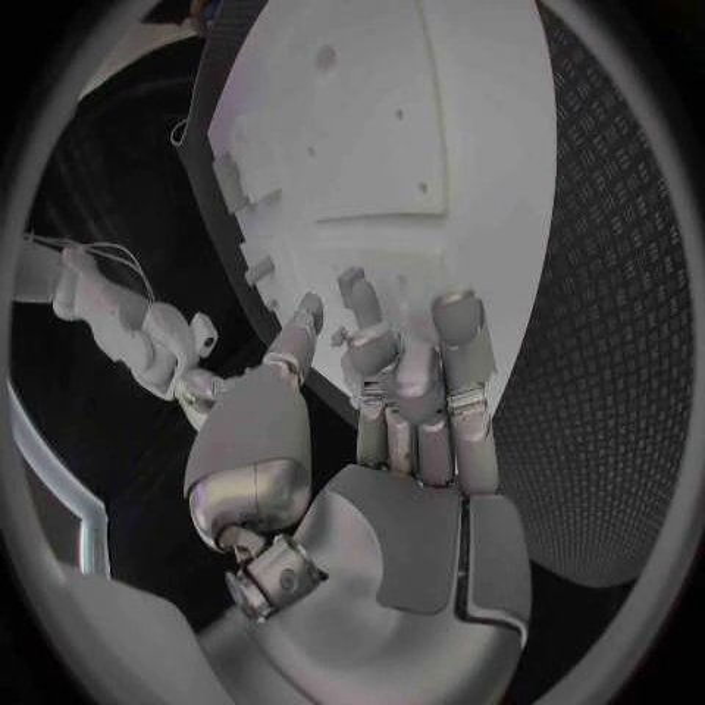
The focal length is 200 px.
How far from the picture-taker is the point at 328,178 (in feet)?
0.36

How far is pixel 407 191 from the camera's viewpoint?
8.6 centimetres

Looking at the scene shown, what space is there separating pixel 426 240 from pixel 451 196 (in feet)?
0.08

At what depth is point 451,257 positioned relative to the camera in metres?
0.10

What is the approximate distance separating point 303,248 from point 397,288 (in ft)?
0.37

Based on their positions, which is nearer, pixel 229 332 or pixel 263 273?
pixel 263 273

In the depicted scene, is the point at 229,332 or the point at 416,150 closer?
the point at 416,150

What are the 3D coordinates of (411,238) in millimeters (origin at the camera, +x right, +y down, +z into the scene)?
(33, -54, 107)

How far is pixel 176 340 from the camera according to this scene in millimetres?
218

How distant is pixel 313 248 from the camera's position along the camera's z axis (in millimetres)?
161

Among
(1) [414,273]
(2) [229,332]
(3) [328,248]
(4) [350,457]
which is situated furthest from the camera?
(2) [229,332]

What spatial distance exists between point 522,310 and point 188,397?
36.3 centimetres

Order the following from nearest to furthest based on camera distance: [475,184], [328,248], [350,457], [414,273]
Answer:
[475,184] → [414,273] → [328,248] → [350,457]

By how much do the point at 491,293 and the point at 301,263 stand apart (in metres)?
0.18

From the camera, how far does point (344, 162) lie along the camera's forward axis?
0.10m

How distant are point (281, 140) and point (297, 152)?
23mm

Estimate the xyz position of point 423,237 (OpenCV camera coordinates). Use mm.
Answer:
(38, -53, 102)

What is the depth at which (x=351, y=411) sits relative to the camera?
0.38m

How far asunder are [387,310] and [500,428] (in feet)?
0.40

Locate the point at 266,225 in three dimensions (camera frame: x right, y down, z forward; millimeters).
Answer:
(-108, -126, 211)

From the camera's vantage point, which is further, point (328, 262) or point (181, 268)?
point (181, 268)

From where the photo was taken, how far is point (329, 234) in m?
0.15

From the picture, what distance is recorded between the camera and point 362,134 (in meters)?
0.08
